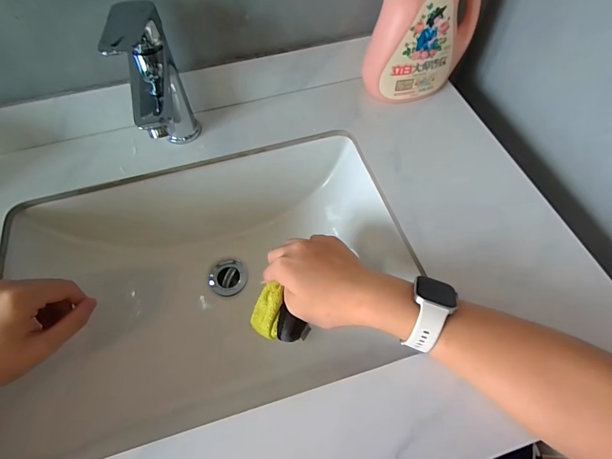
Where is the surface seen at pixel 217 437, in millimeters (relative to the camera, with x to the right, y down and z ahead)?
(-77, 180, 293)

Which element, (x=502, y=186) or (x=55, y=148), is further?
(x=55, y=148)

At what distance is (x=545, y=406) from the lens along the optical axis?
249mm

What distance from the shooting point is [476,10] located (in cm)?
43.6

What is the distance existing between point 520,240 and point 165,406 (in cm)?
43.8

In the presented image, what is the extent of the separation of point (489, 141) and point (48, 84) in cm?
65.6

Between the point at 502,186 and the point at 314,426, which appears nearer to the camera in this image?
the point at 314,426

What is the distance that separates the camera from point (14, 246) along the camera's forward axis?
391 millimetres

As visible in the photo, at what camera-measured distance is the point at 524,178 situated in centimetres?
41.6

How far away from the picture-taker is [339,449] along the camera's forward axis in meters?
0.278

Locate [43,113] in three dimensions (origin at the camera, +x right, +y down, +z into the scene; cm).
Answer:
(-32.5, -14.3, 42.5)

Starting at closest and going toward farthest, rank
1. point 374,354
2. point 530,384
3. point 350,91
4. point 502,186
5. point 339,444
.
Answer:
point 530,384 → point 339,444 → point 502,186 → point 374,354 → point 350,91

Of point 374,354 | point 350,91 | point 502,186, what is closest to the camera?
point 502,186

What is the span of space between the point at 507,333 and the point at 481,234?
135 mm

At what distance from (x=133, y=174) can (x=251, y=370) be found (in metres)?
0.289

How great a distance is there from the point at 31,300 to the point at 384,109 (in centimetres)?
46.6

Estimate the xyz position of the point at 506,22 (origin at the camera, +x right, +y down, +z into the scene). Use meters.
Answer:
(0.280, -0.289, 0.480)

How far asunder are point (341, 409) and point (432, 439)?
7.8 centimetres

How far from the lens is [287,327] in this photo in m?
0.341

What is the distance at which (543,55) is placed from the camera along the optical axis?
438 mm

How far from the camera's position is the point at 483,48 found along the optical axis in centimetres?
53.0

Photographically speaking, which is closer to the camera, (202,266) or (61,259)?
(61,259)

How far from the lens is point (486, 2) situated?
19.64 inches
